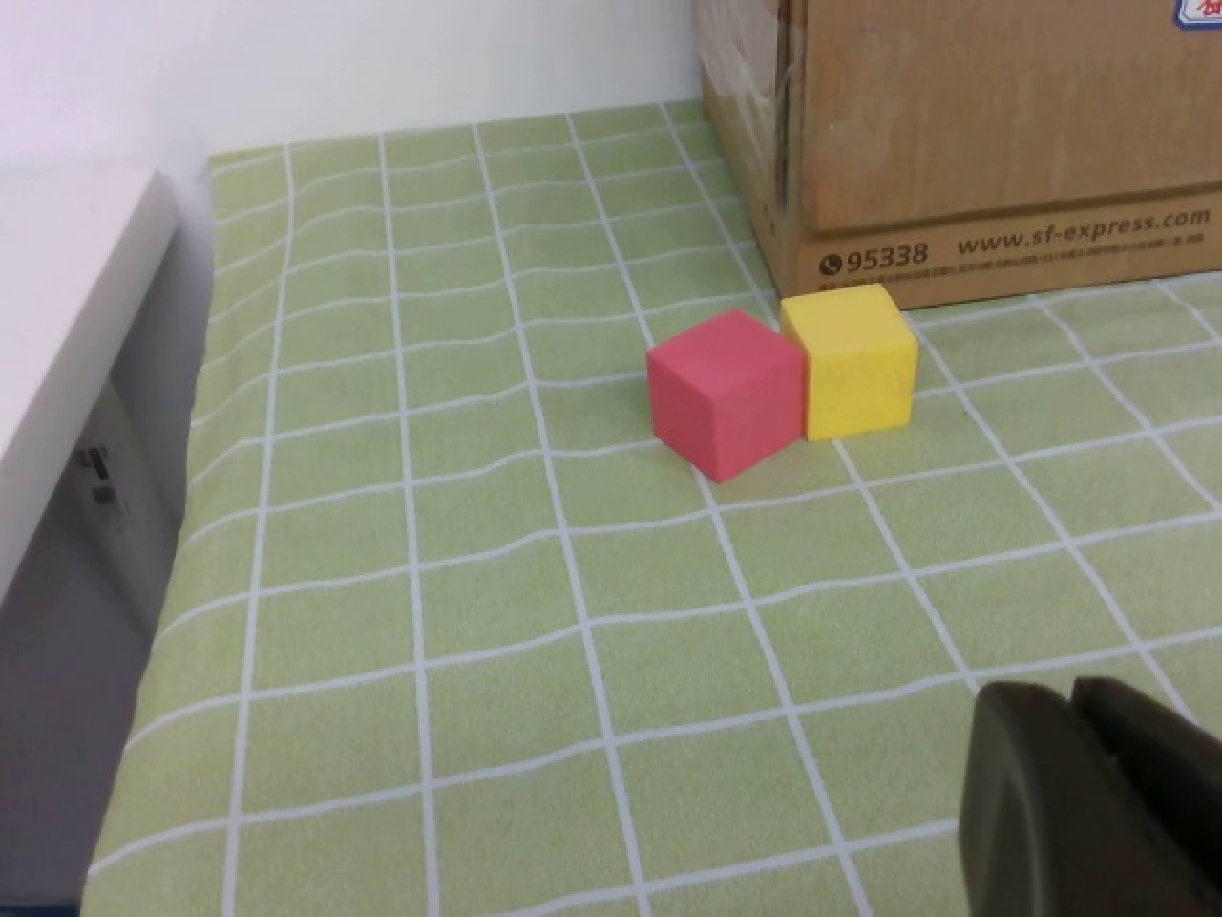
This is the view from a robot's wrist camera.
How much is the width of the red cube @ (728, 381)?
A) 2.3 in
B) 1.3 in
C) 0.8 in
A
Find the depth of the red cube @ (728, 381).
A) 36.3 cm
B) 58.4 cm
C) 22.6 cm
A
